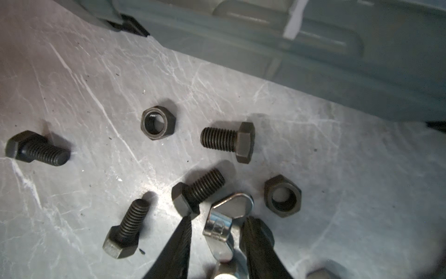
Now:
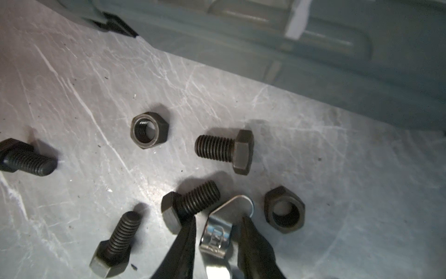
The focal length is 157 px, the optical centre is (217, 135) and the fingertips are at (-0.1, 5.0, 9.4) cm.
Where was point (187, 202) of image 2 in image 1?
[195, 189]
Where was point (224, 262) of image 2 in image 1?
[227, 244]
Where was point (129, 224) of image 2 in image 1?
[139, 209]
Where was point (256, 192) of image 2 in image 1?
[257, 181]
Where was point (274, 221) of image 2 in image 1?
[273, 206]
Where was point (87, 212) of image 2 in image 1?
[98, 200]
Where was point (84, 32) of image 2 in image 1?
[97, 31]
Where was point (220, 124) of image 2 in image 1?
[223, 117]
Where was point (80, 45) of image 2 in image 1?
[92, 44]
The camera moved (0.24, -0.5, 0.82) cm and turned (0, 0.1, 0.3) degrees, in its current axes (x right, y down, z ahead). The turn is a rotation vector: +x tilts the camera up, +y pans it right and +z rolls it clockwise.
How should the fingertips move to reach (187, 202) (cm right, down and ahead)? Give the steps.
Match in image 1: (195, 189)
Lens distortion: small
With the camera's turn undone = (195, 189) rotated by (0, -0.1, -0.3) degrees = (195, 189)
Parallax in y = 189 - 202 = -13 px
Pixels from centre = 189 - 135 = 54 px
Depth = (focal length * move down - pixels from centre * move ahead) / parallax = (157 * (-0.5) - 54 * 0.82) / (-13) = (-78.5 - 44.28) / (-13) = -122.78 / (-13) = 9.4 cm
Right of the camera: about -1.8 cm
Down from the camera: about 3.8 cm
From the fingertips = (right, down, depth) - fingertips = (-1.8, 3.8, 9.4) - (-0.1, 5.0, 9.4) = (-1.7, -1.2, 0.0) cm
Between the fingers? maybe
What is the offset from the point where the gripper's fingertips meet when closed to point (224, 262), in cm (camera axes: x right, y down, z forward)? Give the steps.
Match in image 1: (227, 244)
Lens distortion: small
With the camera's turn undone = (227, 244) rotated by (0, -0.1, -0.3) degrees = (227, 244)
Parallax in y = 244 - 262 = -18 px
Pixels from centre = 244 - 135 = 109 px
Depth = (focal length * move down - pixels from centre * move ahead) / parallax = (157 * (-0.5) - 109 * 0.82) / (-18) = (-78.5 - 89.38) / (-18) = -167.88 / (-18) = 9.3 cm
Right of the camera: about 0.4 cm
Down from the camera: about 7.1 cm
From the fingertips = (right, down, depth) - fingertips = (0.4, 7.1, 9.3) - (-0.1, 5.0, 9.4) = (0.5, 2.1, -0.1) cm
Between the fingers? maybe
